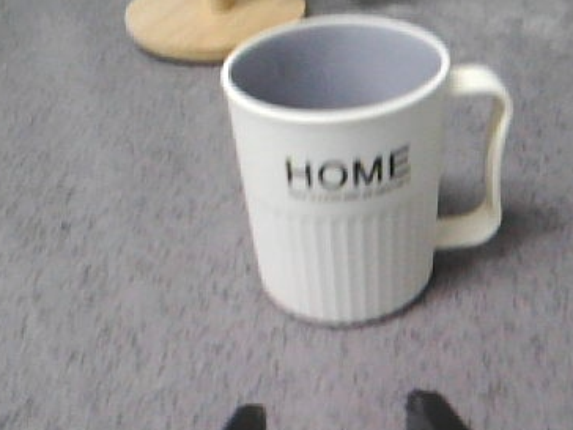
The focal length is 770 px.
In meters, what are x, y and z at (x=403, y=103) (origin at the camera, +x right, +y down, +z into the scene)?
(0.039, -0.037, 0.255)

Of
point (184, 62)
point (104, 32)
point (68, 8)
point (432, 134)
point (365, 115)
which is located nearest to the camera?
point (365, 115)

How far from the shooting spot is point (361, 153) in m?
0.260

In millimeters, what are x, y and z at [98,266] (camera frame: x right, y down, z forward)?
(-85, 24, 357)

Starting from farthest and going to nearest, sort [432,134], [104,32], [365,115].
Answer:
[104,32] → [432,134] → [365,115]

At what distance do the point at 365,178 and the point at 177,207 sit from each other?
0.149 m

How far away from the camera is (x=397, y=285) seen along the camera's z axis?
0.306m

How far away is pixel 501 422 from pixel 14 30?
468 millimetres

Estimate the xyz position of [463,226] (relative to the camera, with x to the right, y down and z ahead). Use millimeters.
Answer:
(78, 5, 337)

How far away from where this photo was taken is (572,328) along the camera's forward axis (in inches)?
11.82

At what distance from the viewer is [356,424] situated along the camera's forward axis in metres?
0.273

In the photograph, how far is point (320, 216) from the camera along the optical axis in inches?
10.88

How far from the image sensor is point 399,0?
584mm

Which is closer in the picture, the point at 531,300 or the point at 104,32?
the point at 531,300

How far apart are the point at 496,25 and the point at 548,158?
168mm

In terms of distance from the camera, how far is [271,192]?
280mm

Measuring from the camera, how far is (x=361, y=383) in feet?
0.943

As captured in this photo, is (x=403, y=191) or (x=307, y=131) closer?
(x=307, y=131)

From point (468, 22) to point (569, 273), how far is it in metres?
0.267

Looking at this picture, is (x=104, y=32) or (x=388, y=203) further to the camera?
(x=104, y=32)

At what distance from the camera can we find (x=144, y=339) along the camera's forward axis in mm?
317

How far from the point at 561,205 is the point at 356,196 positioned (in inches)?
5.62

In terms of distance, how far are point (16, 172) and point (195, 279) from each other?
0.143 meters
